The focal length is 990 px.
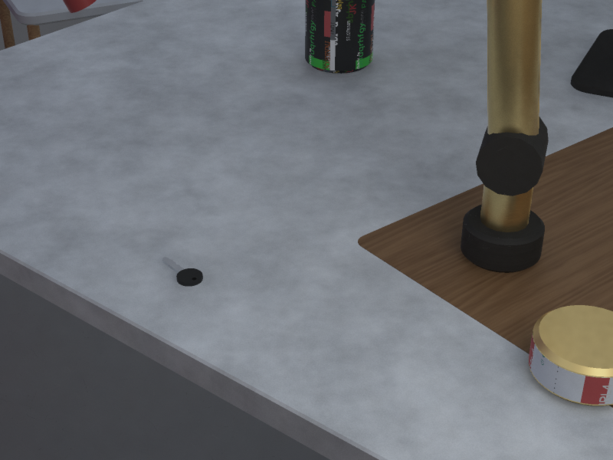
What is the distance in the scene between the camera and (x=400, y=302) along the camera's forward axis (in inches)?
32.73

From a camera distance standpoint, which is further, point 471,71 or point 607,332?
point 471,71

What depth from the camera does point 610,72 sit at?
123.3 centimetres

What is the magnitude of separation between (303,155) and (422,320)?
0.310 m

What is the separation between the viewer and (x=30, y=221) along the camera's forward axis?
0.943m

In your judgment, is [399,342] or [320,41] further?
[320,41]

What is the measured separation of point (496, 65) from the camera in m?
0.790

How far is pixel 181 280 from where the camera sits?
0.851 meters

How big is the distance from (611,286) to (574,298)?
4.0 centimetres

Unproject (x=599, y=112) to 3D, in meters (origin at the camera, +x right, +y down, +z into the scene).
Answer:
(0.343, -0.138, 1.156)

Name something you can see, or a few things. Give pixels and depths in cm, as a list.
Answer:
- key (184, 274): 86.0 cm

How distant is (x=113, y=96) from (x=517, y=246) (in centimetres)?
56.4

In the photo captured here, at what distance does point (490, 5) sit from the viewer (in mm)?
773

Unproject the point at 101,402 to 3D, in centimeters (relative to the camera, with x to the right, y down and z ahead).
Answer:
(-37.9, 31.9, 182.6)

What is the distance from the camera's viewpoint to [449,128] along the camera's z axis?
111.8 centimetres

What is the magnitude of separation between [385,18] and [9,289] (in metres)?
1.122

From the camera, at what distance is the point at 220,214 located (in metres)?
0.955
